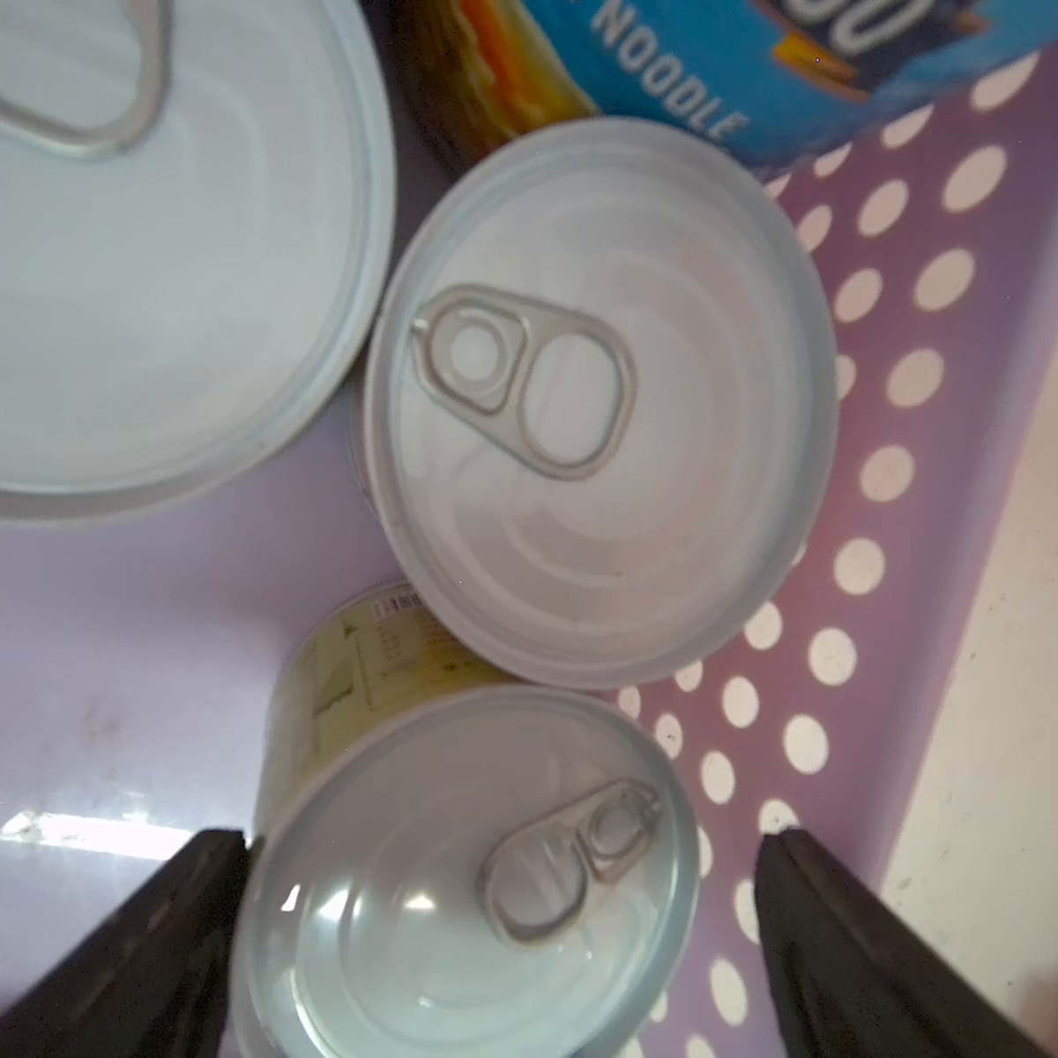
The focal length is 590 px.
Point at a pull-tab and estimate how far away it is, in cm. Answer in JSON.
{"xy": [481, 324], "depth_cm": 7.8}
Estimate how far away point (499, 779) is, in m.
0.09
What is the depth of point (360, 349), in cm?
7.9
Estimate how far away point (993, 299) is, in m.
0.08
